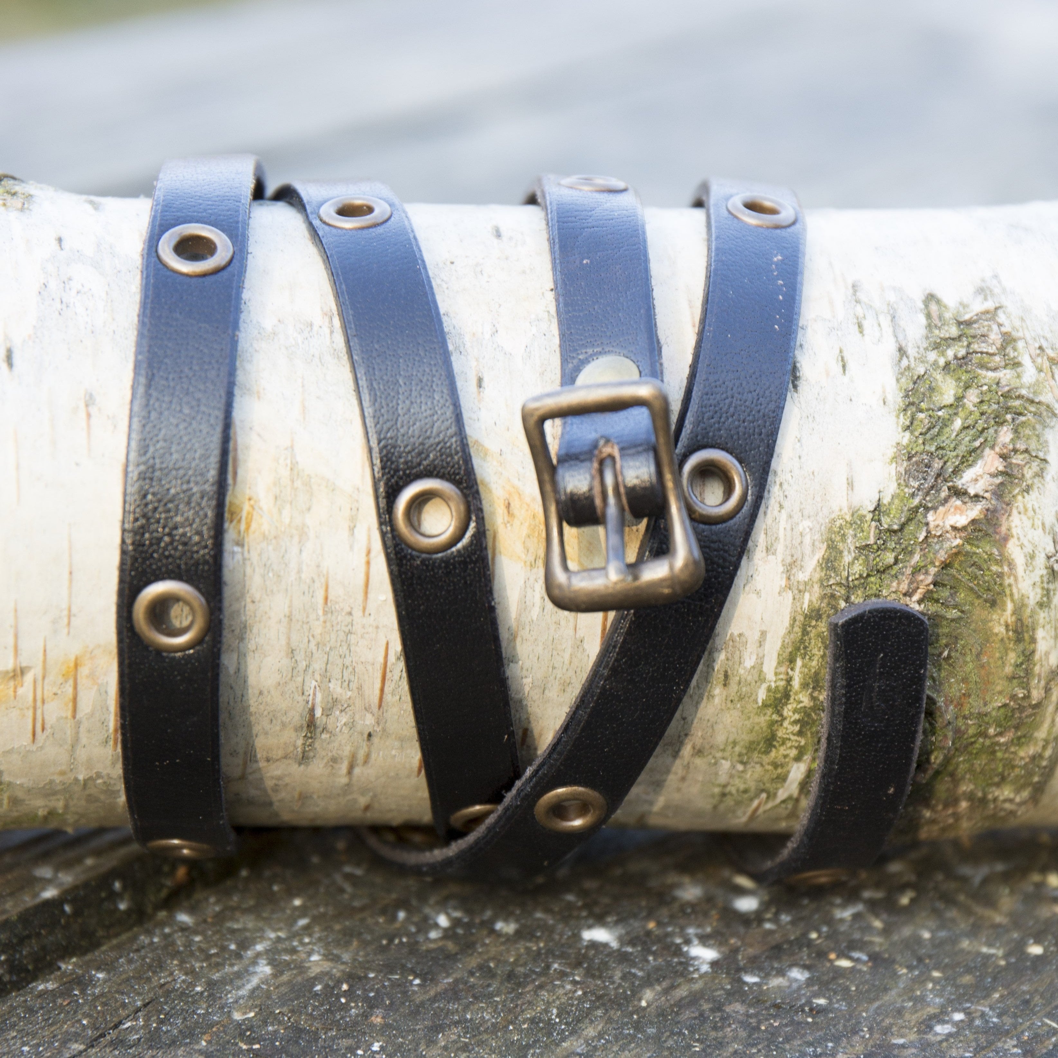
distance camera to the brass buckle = 195 millimeters
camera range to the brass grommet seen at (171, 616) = 206 millimeters
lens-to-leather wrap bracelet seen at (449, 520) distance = 207 millimeters
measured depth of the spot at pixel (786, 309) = 218 millimeters
